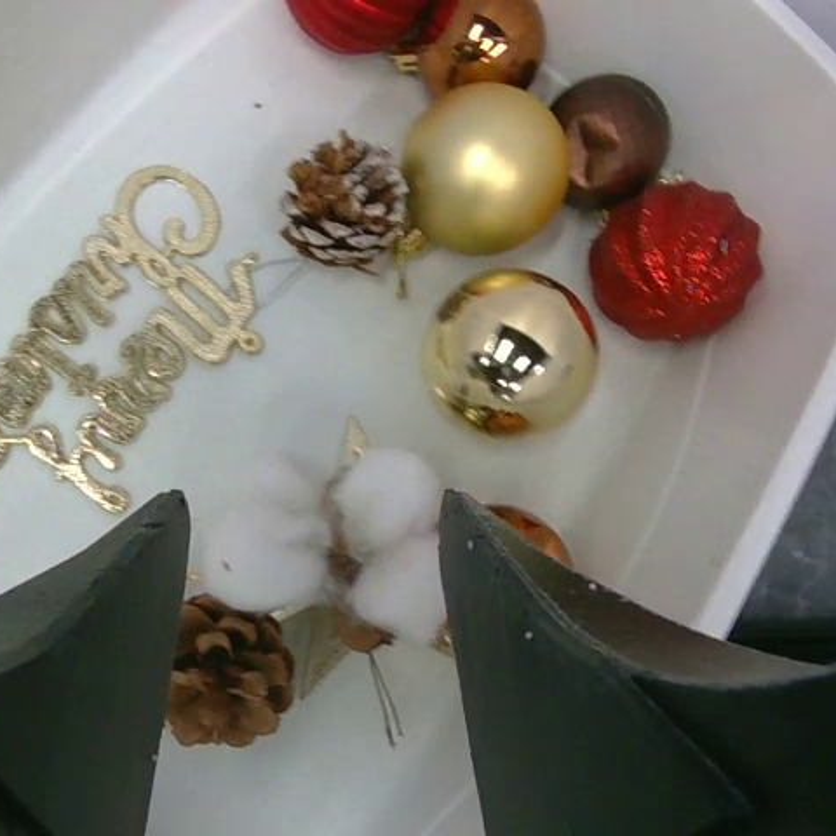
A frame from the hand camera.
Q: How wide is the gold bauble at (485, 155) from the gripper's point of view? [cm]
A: ~5.4 centimetres
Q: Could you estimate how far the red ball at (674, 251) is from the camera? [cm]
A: ~24.3 centimetres
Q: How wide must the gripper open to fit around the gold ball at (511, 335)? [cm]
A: ~5.3 centimetres
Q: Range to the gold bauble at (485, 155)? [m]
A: ~0.240 metres
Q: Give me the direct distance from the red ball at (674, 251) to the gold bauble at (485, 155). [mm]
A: ~69 millimetres
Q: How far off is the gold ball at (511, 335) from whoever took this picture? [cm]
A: ~23.2 centimetres
